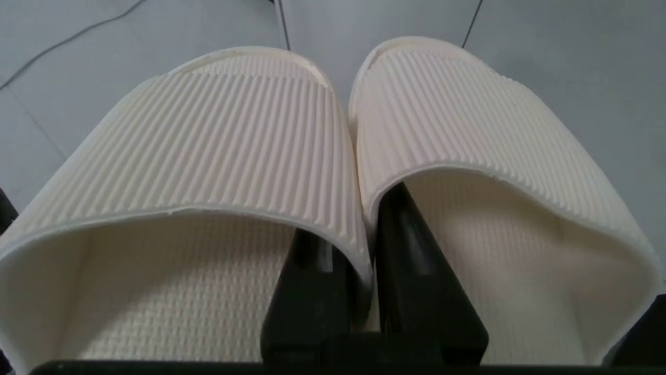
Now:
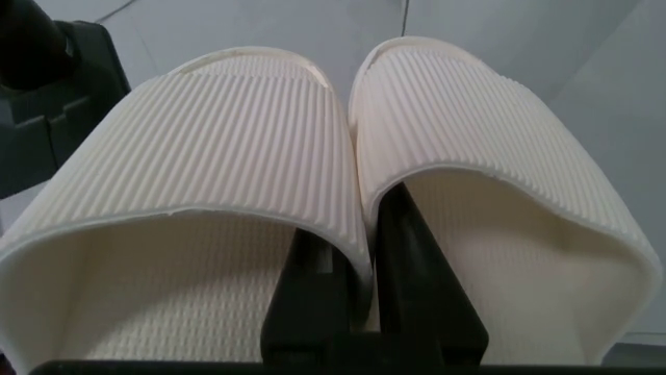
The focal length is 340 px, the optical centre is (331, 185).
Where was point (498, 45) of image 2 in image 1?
hidden
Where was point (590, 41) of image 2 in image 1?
hidden
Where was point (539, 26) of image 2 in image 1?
hidden
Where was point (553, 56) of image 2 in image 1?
hidden
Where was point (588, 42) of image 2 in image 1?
hidden
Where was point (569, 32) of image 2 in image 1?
hidden
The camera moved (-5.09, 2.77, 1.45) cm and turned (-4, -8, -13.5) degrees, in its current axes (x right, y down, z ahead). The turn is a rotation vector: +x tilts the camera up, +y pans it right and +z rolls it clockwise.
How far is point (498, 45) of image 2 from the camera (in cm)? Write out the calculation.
Same point in image 1: hidden, so can't triangulate
Depth by eye ≈ 42.1 cm
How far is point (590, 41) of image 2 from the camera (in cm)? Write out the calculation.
Same point in image 1: hidden, so can't triangulate
Depth by eye ≈ 31.9 cm
